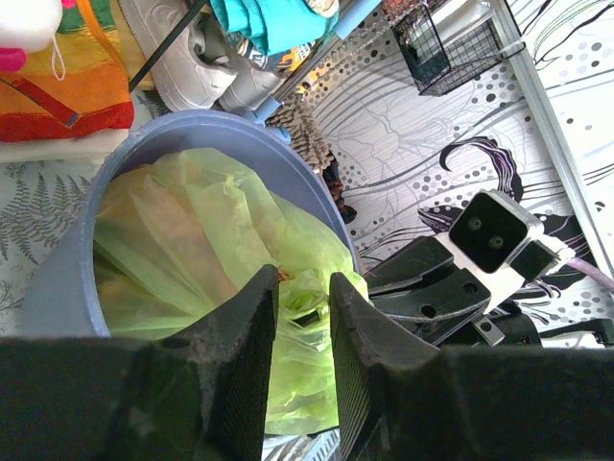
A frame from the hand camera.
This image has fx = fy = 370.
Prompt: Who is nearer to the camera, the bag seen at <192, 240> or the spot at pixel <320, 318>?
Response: Between the spot at pixel <320, 318> and the bag seen at <192, 240>, the nearer to the camera turns out to be the spot at pixel <320, 318>.

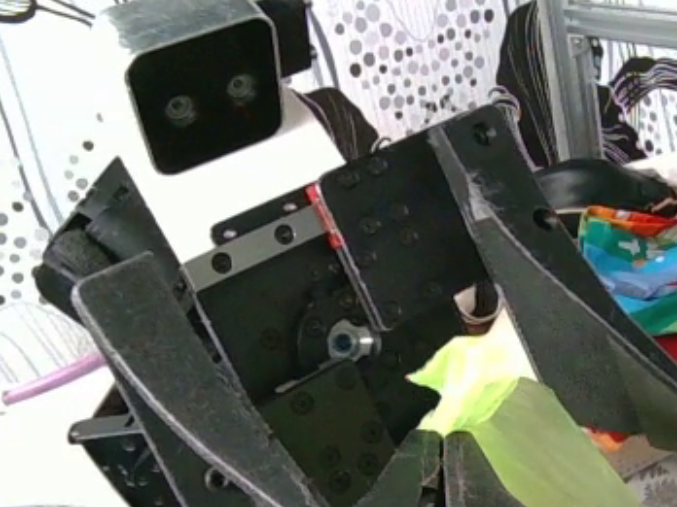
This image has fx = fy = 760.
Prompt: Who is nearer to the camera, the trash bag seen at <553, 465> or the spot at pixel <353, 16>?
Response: Between the spot at pixel <353, 16> and the trash bag seen at <553, 465>, the nearer to the camera turns out to be the trash bag seen at <553, 465>.

